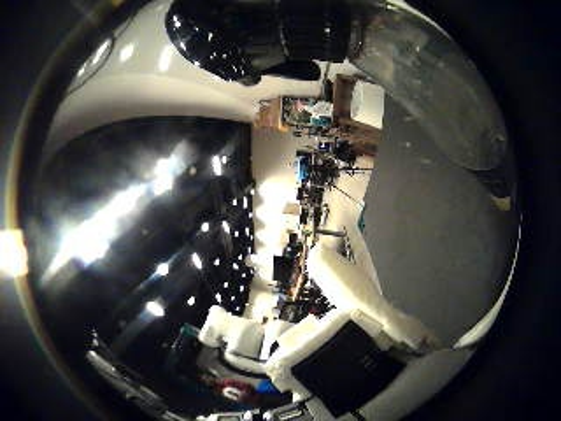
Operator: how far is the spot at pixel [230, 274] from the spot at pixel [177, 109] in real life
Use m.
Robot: The actual distance between the spot at pixel [177, 109] and the spot at pixel [230, 274] is close to 6.21 metres.
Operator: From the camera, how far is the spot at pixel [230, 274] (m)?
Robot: The scene depth at the spot at pixel [230, 274] is 5.51 metres.
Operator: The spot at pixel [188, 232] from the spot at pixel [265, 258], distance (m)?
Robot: A straight line from the spot at pixel [188, 232] to the spot at pixel [265, 258] would be 4.97 metres long.
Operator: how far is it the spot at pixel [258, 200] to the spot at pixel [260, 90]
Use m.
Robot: The vector from the spot at pixel [258, 200] to the spot at pixel [260, 90] has a length of 5.25 metres.
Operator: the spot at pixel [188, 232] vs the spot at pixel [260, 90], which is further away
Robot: Comparing the spot at pixel [260, 90] and the spot at pixel [188, 232], the more distant object is the spot at pixel [188, 232].
